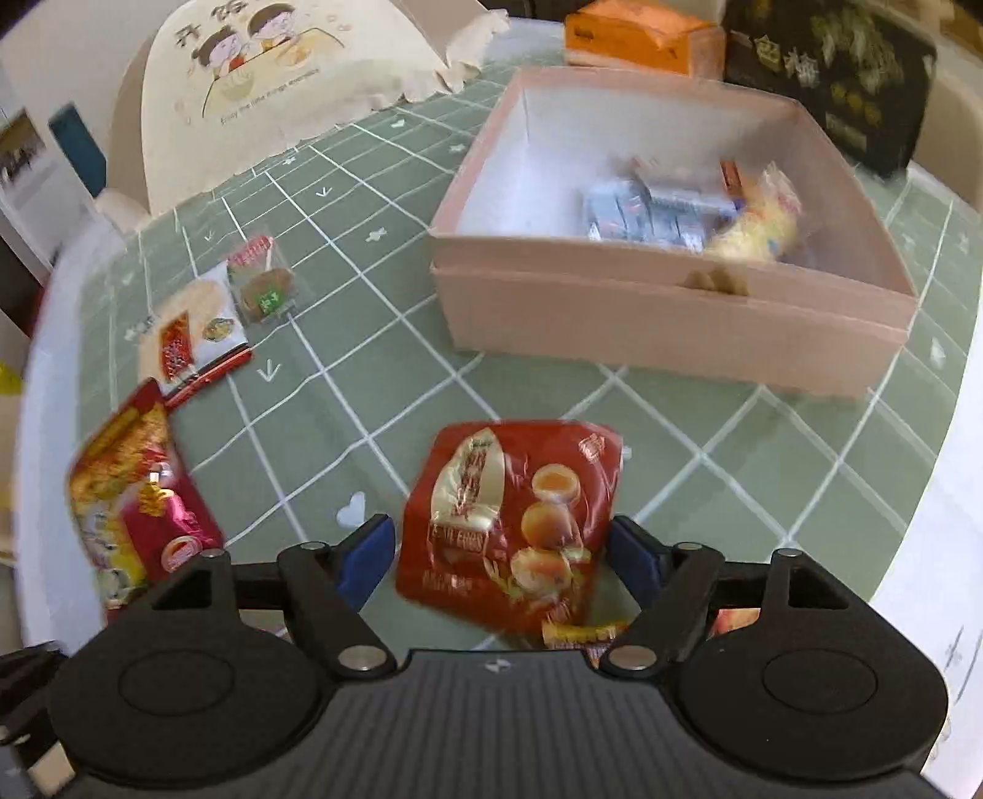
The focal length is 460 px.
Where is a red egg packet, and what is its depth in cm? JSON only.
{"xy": [510, 523], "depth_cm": 14.7}
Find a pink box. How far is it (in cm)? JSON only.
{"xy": [670, 314], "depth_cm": 15.8}
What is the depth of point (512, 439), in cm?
16.3
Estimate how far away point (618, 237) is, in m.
0.216
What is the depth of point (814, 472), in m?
0.156
